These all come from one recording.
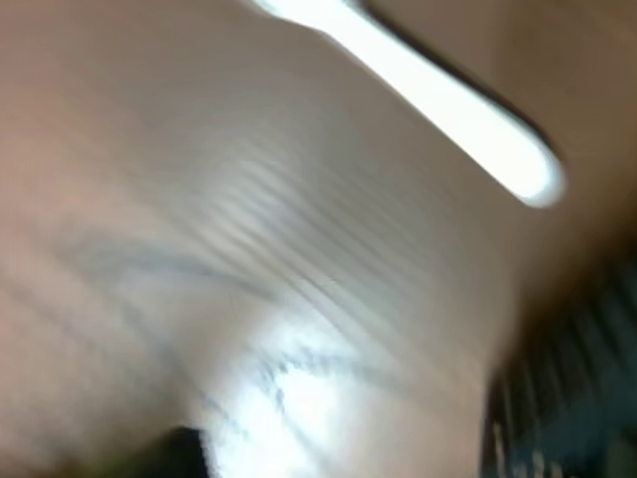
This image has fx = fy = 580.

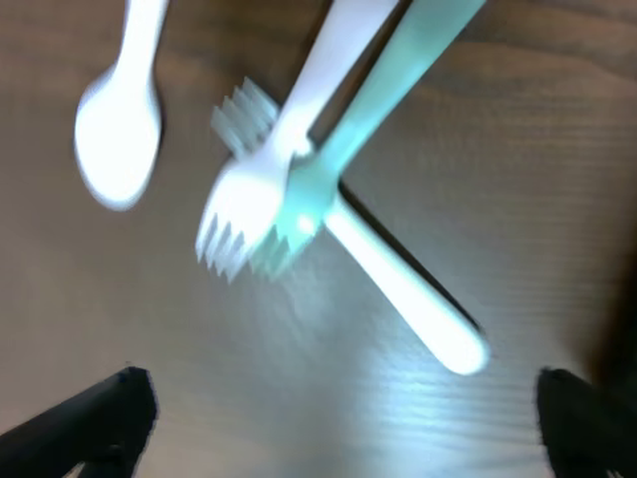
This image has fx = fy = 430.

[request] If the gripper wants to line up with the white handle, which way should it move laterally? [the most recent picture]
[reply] Right.
